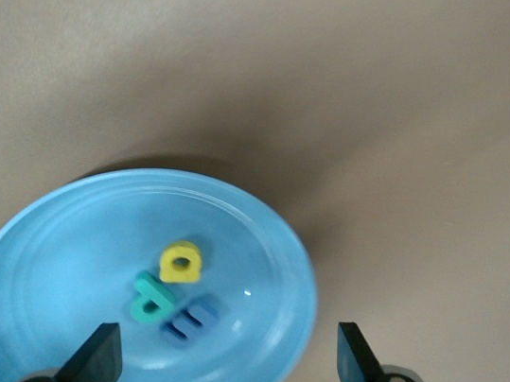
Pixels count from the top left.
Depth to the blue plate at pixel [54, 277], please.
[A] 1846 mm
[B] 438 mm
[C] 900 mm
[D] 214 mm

D

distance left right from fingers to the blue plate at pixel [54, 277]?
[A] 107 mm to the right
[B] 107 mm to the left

B

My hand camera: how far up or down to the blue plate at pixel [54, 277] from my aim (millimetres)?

8 mm up

